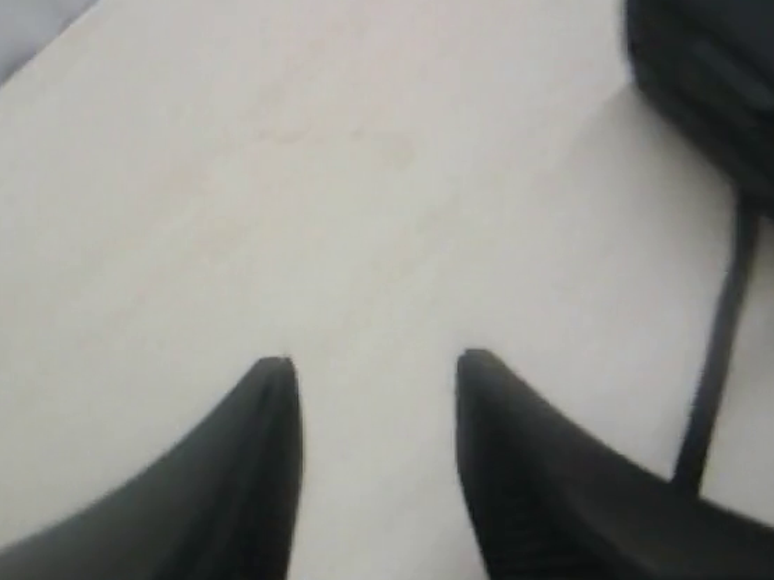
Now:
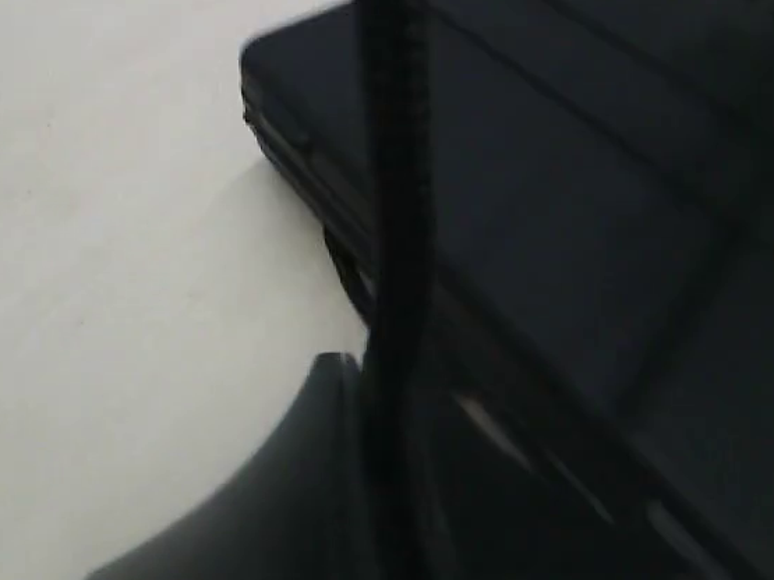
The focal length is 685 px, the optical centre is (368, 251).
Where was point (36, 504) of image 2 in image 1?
[406, 510]
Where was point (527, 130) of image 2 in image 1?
out of view
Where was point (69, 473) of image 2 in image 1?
[437, 484]
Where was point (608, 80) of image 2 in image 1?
out of view
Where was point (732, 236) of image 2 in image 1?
out of view
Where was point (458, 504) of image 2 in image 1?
on the gripper
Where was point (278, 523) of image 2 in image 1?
on the gripper
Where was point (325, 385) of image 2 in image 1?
on the gripper
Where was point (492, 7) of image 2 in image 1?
out of view
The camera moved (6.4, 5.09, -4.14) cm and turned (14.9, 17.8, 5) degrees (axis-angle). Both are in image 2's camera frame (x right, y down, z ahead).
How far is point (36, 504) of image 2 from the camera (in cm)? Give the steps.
In image 1: (406, 510)
Lens distortion: small
With the camera's turn undone = (406, 510) rotated by (-14.9, -17.8, -5) degrees = (213, 759)
Disparity in y = 759 - 504 = 255 px
Pixels from centre = 759 - 251 = 508 px
Depth = (focal length * move down - pixels from centre * move ahead) / disparity = (685 * 5.09 - 508 * (-4.14)) / 255 = (3486.65 - (-2103.12)) / 255 = 5589.77 / 255 = 21.9 cm
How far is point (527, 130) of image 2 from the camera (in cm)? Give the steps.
In image 1: out of view, so can't triangulate
Depth by eye ≈ 21.4 cm
